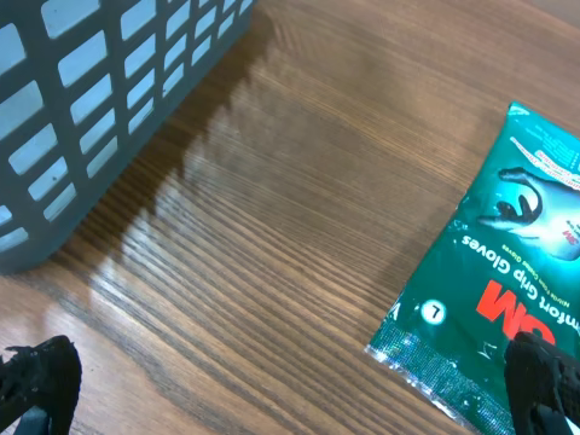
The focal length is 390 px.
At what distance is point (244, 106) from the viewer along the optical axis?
1.061ft

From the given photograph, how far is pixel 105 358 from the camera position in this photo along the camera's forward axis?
214mm

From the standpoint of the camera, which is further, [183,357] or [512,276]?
[512,276]

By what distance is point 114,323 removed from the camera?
0.223 metres

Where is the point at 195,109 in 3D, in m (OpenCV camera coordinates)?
(-0.075, -0.085, 0.312)

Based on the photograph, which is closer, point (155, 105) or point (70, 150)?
point (70, 150)

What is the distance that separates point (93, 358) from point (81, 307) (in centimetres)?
3.0

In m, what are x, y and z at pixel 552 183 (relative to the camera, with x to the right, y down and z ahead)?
(0.221, -0.029, 0.320)

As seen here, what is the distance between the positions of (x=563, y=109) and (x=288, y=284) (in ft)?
1.231

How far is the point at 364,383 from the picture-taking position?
232 millimetres

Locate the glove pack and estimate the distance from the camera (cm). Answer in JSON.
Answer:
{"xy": [518, 272], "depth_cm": 26.8}

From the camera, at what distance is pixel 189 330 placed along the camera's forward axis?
0.229 m

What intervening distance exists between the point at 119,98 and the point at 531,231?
292mm

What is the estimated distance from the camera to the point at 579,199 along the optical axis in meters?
0.317

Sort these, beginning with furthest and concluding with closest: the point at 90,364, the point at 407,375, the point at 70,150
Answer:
the point at 407,375 → the point at 90,364 → the point at 70,150

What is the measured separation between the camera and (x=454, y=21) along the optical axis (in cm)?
46.1

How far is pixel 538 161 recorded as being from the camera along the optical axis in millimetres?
329

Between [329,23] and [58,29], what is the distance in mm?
306
